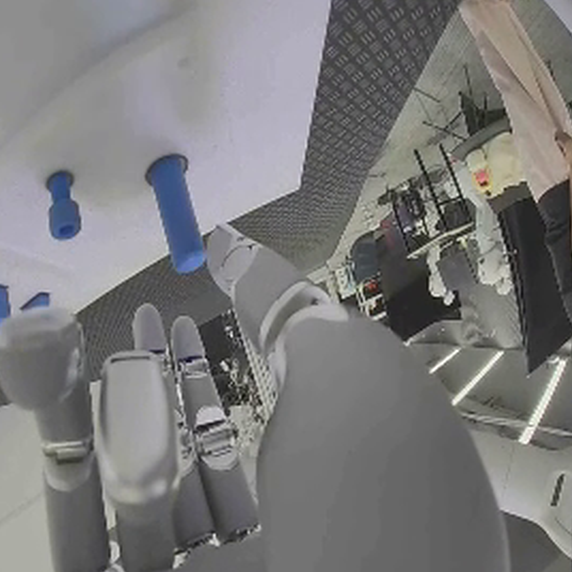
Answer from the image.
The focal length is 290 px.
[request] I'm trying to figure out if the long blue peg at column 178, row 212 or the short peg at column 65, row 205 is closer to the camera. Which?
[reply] The short peg.
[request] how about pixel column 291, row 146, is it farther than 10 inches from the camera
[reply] No.
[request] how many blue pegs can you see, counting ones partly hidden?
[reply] There are four, two of them partly hidden at the left edge.
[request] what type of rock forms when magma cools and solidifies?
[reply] Igneous rock
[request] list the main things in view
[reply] A grey robot hand, blue pegs, a white surface, a dark textured surface, a person's arm, strip lights and some background equipment.
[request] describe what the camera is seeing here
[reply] A grey robot hand is reaching toward a white surface with blue pegs sticking out of it, with a cluttered room and ceiling strip lights in the background.
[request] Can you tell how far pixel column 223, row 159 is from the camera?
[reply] ~6.3 inches.
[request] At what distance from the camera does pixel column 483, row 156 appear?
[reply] ~52.1 inches.
